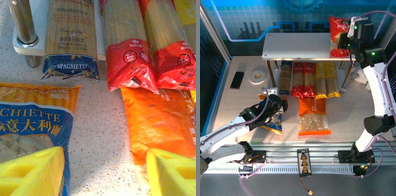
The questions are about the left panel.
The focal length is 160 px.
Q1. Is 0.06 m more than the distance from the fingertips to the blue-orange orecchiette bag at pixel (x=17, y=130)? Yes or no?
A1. No

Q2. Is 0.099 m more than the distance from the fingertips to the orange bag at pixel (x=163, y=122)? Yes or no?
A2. No

